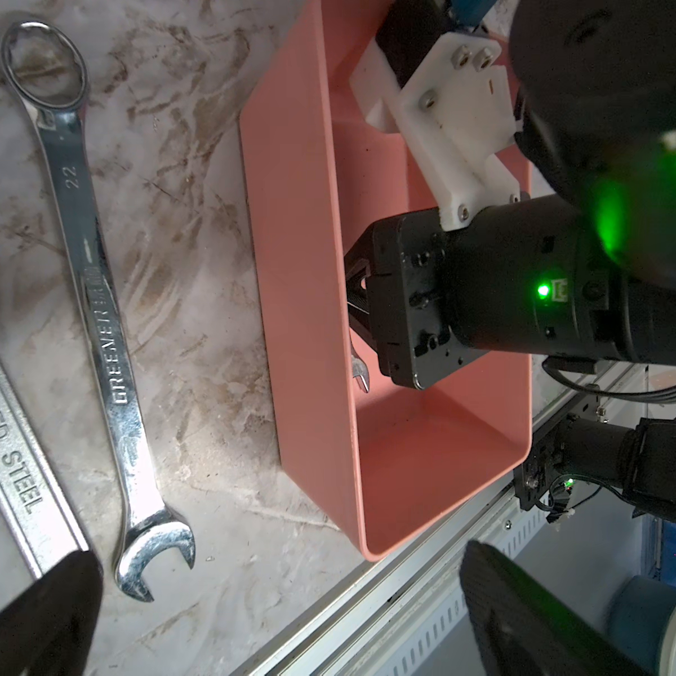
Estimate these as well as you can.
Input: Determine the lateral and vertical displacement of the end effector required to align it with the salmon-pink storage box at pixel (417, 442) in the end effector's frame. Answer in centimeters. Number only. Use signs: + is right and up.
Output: +10.0, -9.5
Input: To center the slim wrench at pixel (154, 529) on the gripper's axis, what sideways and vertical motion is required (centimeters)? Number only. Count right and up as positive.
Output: -6.8, -8.5
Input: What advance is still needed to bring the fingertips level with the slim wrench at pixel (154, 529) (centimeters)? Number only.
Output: 7.9
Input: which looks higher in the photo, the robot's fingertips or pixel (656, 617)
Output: the robot's fingertips
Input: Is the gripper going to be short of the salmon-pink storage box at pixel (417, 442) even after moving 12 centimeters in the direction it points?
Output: yes
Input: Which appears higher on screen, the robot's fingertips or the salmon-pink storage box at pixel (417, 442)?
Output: the salmon-pink storage box at pixel (417, 442)
